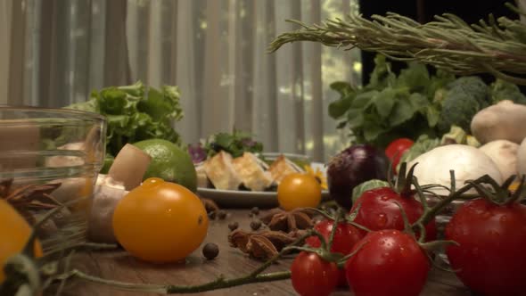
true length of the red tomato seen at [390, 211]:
3.5cm
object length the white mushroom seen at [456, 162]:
5.1cm
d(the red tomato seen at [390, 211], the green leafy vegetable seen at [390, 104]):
45.3cm
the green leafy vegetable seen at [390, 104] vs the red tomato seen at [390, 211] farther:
the green leafy vegetable
